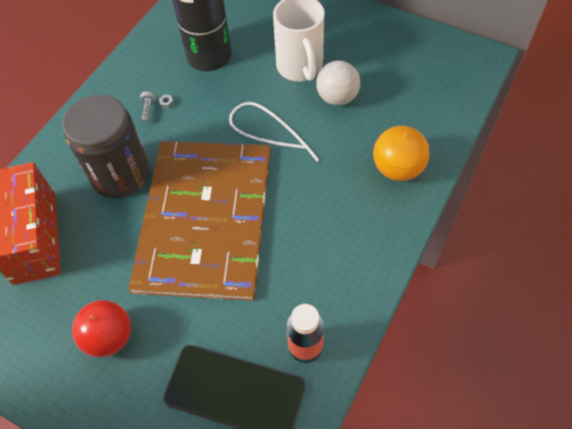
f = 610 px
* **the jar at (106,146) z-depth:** 78 centimetres
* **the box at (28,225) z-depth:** 77 centimetres
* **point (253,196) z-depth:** 86 centimetres
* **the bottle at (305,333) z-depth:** 68 centimetres
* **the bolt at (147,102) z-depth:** 95 centimetres
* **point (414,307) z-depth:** 172 centimetres
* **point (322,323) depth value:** 70 centimetres
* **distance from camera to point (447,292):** 173 centimetres
